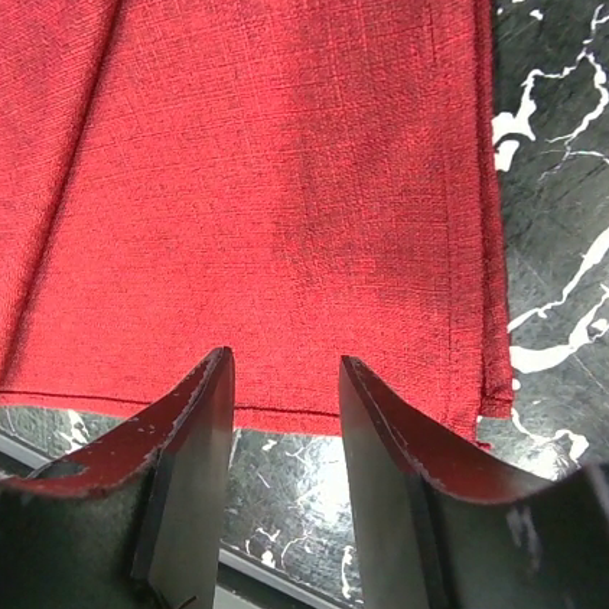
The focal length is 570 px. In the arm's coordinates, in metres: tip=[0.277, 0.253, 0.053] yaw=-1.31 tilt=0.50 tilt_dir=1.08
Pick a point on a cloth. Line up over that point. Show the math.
Cloth: pixel (126, 158)
Spot straight below the gripper: (327, 294)
Error right in the image ≈ -0.064 m
Error up in the image ≈ 0.040 m
Image right, in the arm's axes = (cos(yaw), sin(yaw)) = (cos(-1.31), sin(-1.31)) = (0.258, -0.966)
Image up, in the arm's axes = (-sin(yaw), cos(yaw)) = (0.966, 0.258)
Move = error right × image right + error up × image up = -0.064 × (0.258, -0.966) + 0.040 × (0.966, 0.258) = (0.022, 0.072) m
New position = tip + move = (0.277, 0.253) + (0.022, 0.072) = (0.299, 0.325) m
Length of the move = √(0.022² + 0.072²) = 0.075 m
Lined up before the move (within 0.02 m)? 0.075 ≥ 0.02, so no
